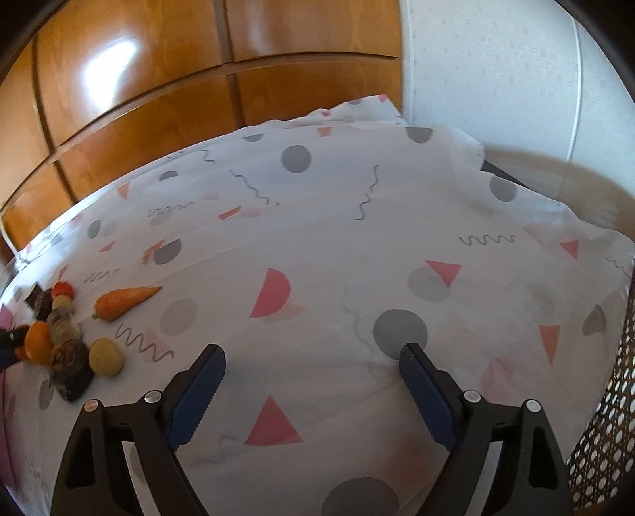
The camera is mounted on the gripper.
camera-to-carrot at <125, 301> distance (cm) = 15
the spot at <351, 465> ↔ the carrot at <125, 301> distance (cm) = 18
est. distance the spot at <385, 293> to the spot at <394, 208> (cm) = 10
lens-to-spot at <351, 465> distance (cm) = 8
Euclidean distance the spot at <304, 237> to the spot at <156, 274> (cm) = 13
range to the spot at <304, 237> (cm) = 18
